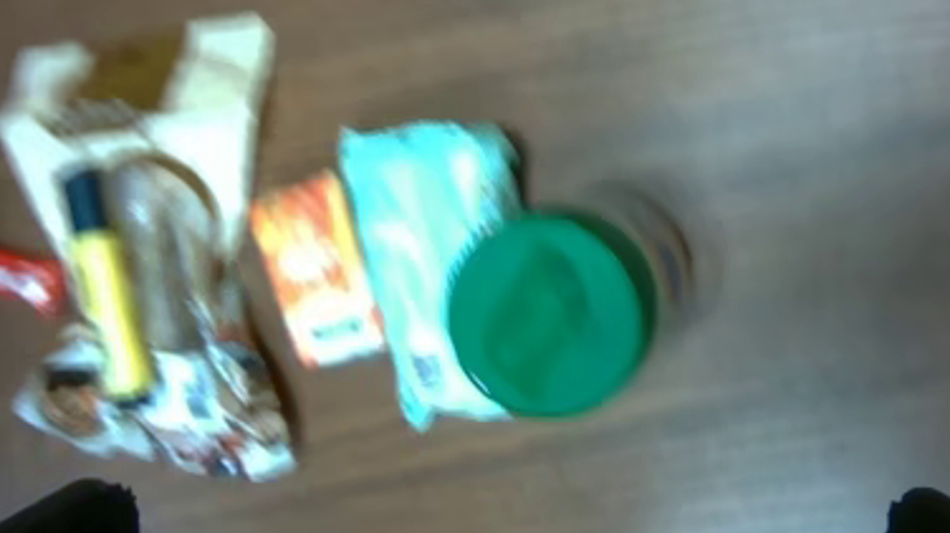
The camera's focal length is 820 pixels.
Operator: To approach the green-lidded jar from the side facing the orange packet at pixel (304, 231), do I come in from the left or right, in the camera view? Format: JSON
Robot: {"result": "left"}
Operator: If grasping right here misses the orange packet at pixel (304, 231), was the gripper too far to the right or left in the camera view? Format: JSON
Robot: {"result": "right"}
